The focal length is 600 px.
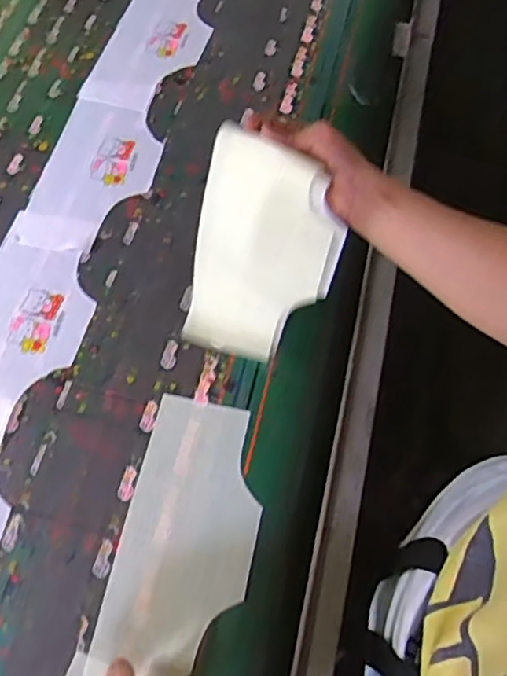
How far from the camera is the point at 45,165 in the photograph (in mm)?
832

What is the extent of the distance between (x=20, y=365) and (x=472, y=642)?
53.9 cm

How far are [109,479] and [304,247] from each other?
0.323 m

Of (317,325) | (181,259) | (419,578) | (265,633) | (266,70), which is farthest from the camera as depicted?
(266,70)

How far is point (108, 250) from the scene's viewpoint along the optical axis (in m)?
0.773

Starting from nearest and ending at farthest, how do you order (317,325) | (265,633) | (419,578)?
(419,578), (265,633), (317,325)

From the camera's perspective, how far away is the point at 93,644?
0.585 m

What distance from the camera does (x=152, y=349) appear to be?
715 mm

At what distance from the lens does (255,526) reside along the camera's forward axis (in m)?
0.633

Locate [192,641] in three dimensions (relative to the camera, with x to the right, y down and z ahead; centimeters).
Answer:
(-5.9, 28.6, 58.7)

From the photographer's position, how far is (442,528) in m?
0.581

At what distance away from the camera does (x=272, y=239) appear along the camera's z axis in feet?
1.972

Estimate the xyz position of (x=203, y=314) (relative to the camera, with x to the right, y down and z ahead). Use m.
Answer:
(-0.055, -0.026, 0.660)

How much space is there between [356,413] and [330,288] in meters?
0.149

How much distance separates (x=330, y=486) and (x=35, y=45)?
0.813m

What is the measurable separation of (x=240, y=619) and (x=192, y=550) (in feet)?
0.257

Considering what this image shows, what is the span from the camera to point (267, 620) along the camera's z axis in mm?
605

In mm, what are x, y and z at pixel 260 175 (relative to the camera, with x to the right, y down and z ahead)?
(6, -152, 556)

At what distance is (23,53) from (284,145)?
2.042 feet

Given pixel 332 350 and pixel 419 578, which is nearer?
pixel 419 578

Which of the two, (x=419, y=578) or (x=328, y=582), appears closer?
(x=419, y=578)

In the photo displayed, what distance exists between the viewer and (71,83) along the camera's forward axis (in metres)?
0.893

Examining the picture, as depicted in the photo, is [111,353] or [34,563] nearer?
[34,563]
